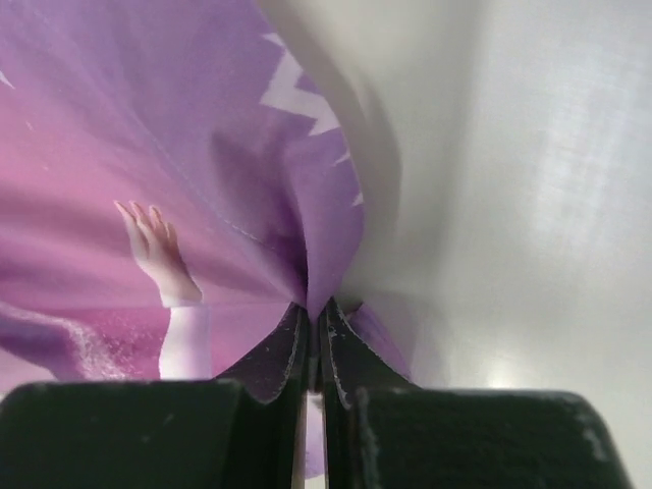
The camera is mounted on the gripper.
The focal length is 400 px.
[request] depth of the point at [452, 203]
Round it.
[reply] 11 cm or so.
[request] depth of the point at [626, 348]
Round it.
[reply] 12 cm or so.
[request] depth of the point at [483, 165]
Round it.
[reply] 10 cm or so.
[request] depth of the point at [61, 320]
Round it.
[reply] 17 cm or so.
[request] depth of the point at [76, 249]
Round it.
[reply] 15 cm or so.
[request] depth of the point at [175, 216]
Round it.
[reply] 14 cm or so.
